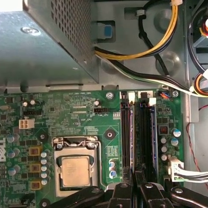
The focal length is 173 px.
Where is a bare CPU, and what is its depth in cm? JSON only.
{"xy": [74, 169], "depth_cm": 18.5}
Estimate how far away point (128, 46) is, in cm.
20.5
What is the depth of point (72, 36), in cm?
9.9
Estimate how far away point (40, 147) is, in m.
0.189
